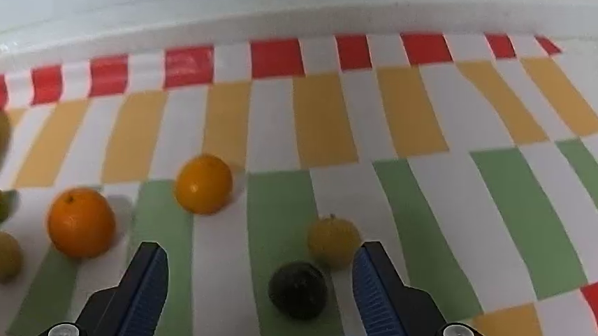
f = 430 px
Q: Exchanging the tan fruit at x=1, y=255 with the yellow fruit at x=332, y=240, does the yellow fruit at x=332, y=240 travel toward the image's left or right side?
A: left
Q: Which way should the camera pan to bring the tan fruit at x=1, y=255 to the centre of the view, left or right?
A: left
